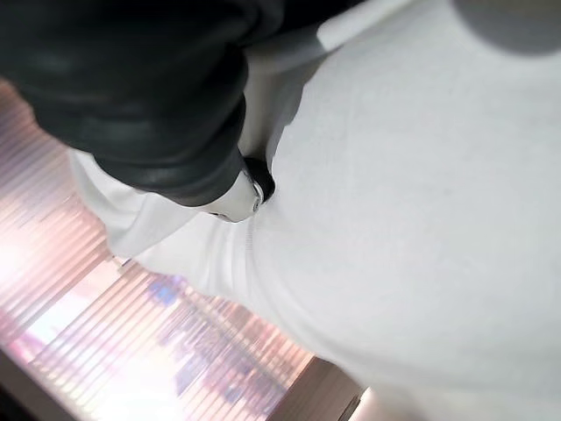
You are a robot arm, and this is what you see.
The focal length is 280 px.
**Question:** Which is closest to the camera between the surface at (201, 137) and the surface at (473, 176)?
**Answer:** surface at (201, 137)

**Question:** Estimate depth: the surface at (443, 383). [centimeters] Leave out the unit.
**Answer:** 12.4

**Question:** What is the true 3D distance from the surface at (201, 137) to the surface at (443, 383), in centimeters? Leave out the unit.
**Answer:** 14.4

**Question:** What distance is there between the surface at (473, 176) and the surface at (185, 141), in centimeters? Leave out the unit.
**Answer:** 10.3

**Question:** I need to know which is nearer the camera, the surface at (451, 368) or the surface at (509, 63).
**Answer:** surface at (509, 63)

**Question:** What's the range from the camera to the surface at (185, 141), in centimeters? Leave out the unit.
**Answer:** 7.5

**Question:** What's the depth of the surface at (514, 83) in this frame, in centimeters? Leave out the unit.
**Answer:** 9.6

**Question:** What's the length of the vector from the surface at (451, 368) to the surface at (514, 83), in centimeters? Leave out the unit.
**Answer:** 11.6

